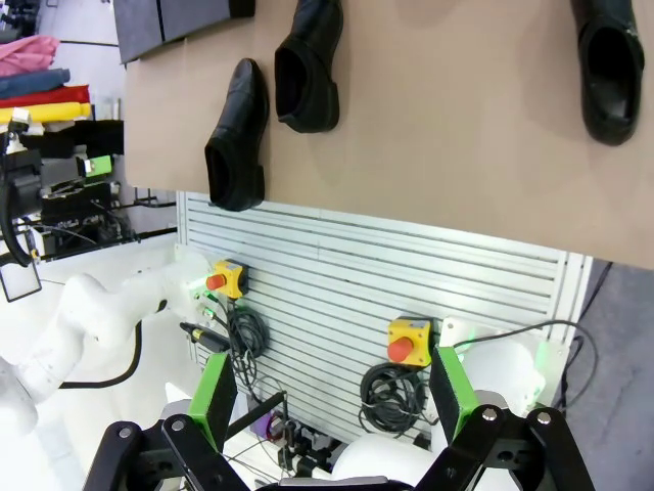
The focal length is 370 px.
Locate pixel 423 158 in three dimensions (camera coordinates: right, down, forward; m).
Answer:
(0.133, -0.131, 0.491)

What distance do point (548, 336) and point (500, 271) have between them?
14.6 centimetres

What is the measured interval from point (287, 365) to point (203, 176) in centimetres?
51.4

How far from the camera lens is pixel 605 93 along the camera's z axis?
314 millimetres

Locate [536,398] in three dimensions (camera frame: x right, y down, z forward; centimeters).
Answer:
(37.3, 25.8, 55.3)

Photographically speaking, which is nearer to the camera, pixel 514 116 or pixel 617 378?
pixel 514 116

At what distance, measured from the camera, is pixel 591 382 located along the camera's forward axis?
1.12 m

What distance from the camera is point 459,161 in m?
0.46

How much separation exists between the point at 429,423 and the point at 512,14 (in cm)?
74.9

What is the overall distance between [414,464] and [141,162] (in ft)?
3.05

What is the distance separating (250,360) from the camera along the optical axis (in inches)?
38.46

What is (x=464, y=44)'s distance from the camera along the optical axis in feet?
1.37

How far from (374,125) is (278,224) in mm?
392

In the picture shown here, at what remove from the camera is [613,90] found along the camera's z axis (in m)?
0.31

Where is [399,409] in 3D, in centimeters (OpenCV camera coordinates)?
(15.2, 33.1, 73.1)

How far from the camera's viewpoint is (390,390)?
0.74 metres

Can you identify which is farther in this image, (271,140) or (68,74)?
(68,74)

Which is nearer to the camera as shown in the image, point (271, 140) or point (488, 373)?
point (488, 373)

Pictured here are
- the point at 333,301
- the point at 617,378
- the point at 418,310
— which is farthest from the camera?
the point at 617,378

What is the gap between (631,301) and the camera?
994 millimetres

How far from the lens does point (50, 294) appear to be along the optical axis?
0.91 meters

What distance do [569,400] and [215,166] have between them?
4.857ft

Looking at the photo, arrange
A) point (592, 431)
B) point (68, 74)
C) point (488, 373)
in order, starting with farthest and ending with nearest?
point (68, 74), point (592, 431), point (488, 373)
